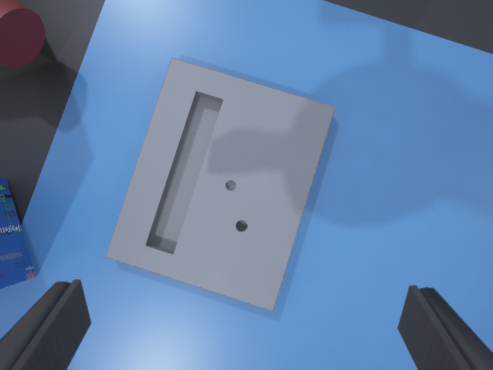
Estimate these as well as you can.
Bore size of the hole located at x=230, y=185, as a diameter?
roughly 0.2 in

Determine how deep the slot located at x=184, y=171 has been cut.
roughly 0.4 in

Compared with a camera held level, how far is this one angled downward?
roughly 87 degrees

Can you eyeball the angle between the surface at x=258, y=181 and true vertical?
roughly 90 degrees

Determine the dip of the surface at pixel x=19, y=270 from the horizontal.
roughly 90 degrees

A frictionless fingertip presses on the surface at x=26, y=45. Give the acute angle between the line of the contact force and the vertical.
roughly 90 degrees

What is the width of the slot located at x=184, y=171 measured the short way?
roughly 0.6 in

